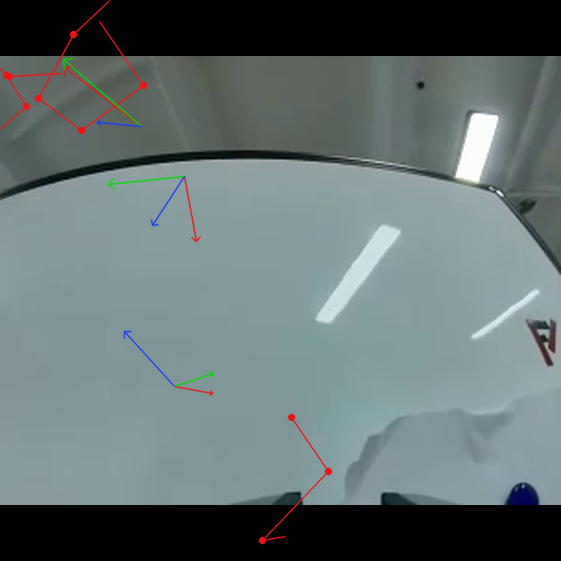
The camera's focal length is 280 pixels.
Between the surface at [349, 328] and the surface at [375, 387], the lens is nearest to the surface at [375, 387].
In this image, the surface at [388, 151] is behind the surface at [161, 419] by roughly 2392 mm.
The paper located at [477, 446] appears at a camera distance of 137 mm.
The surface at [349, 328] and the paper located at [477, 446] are 132 mm apart.
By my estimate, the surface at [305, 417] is 158 mm from the camera.
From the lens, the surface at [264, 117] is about 2433 mm away.
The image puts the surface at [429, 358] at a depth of 190 mm.
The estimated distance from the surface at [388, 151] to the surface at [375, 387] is 2882 mm.
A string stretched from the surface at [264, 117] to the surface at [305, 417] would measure 2733 mm.
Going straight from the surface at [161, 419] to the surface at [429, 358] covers 196 mm.
